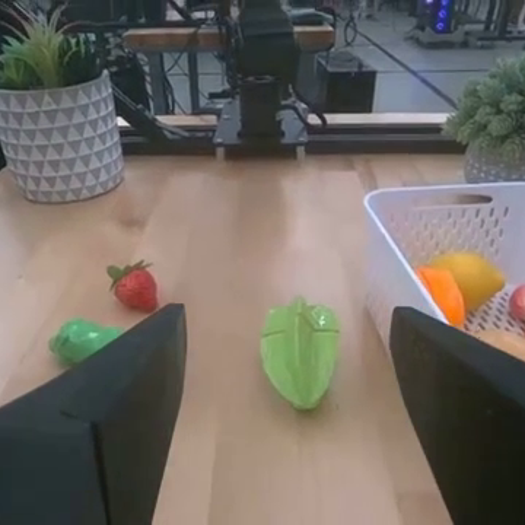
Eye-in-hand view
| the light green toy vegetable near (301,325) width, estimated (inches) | 1.8 |
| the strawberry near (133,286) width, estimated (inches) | 1.2 |
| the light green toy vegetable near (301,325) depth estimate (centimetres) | 29.4 |
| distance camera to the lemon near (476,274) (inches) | 12.9 |
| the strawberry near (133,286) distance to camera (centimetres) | 35.9 |
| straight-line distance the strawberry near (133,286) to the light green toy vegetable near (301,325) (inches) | 5.4 |
